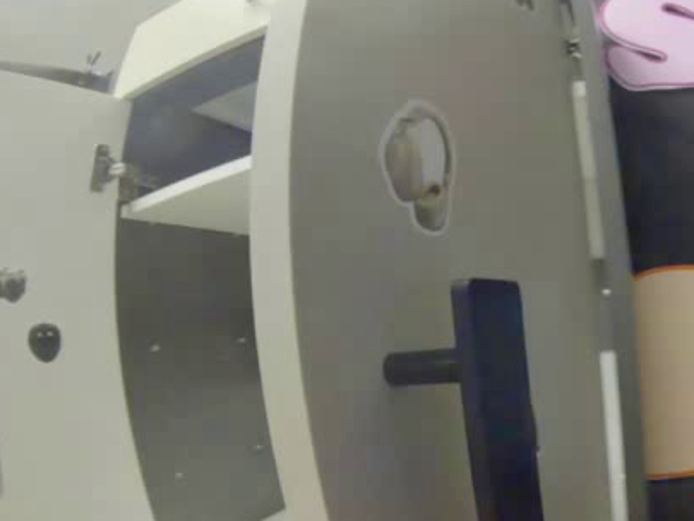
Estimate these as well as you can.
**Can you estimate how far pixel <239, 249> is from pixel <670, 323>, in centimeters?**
Around 57.8 cm.

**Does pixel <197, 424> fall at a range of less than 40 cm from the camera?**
No.

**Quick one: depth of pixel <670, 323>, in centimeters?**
Around 55.0 cm.

